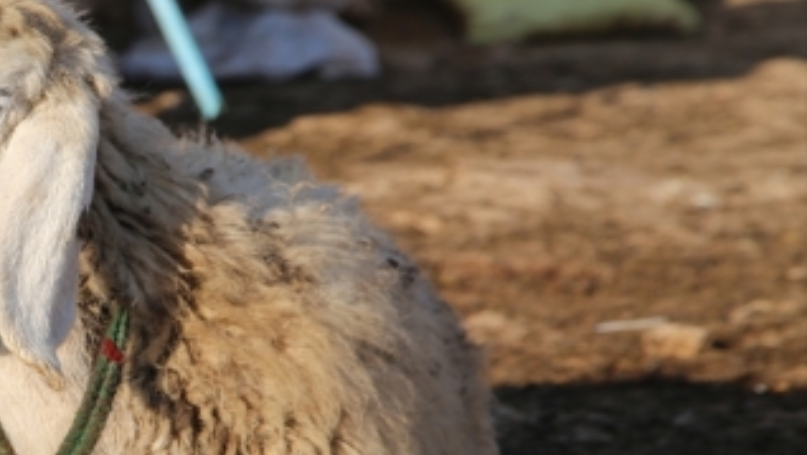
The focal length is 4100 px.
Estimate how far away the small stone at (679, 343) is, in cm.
1044.5
